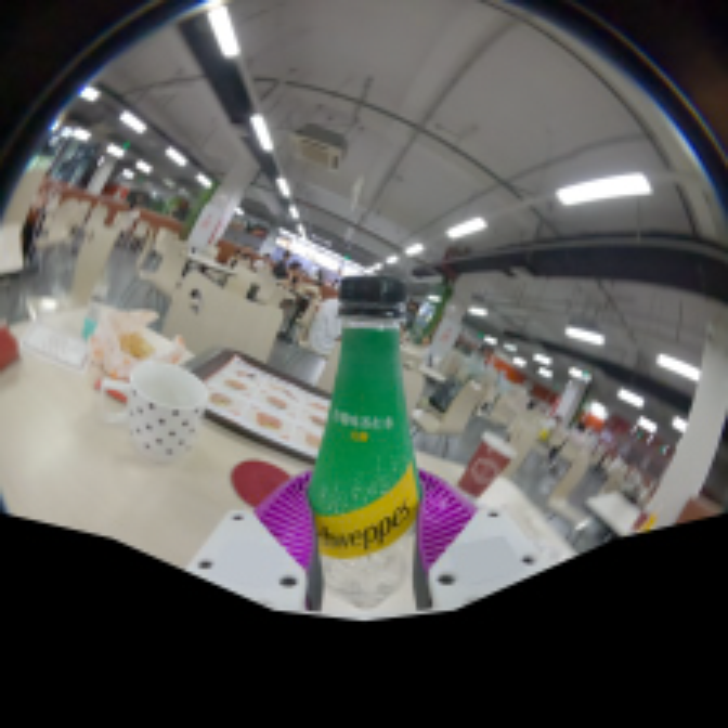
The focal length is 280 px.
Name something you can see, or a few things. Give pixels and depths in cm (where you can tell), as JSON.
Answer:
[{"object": "white patterned cup", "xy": [167, 407], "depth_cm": 20.7}, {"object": "pale table", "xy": [82, 440]}, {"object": "green bottle", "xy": [368, 440]}]

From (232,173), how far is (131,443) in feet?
25.46

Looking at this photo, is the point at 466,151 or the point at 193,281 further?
the point at 466,151

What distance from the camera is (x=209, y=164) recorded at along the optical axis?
16.660 ft

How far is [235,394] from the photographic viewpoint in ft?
1.49

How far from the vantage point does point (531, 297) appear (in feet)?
20.62

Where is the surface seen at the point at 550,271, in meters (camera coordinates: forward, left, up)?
(3.721, -3.014, 1.483)

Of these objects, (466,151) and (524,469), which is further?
(524,469)

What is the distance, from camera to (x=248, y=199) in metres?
6.39

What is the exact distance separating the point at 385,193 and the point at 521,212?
282.6 cm

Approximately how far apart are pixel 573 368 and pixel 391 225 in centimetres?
656.6

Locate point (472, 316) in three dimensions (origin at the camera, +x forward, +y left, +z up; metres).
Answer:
(7.954, -3.177, 1.352)

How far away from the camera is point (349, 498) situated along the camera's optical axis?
0.321ft

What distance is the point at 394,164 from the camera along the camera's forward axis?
3954 millimetres

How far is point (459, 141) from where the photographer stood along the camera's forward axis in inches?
106.50

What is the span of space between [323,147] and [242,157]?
11.777 ft

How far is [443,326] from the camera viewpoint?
289.86 inches

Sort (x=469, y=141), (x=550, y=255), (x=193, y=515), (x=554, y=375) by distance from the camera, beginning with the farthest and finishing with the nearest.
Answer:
(x=554, y=375) > (x=550, y=255) > (x=469, y=141) > (x=193, y=515)
